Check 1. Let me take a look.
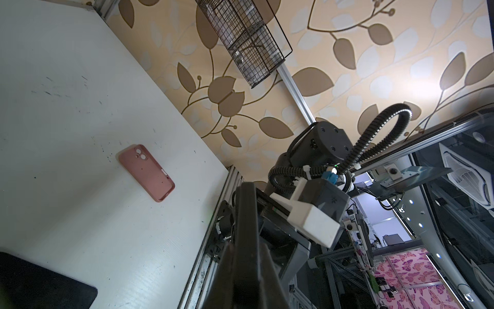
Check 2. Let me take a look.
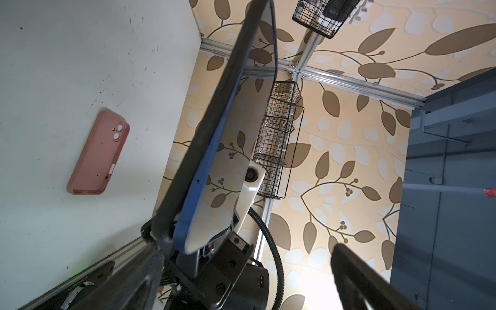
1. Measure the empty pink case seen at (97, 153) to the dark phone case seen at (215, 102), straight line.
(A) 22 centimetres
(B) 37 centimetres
B
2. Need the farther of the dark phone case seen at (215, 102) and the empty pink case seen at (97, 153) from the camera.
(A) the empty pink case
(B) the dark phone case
A
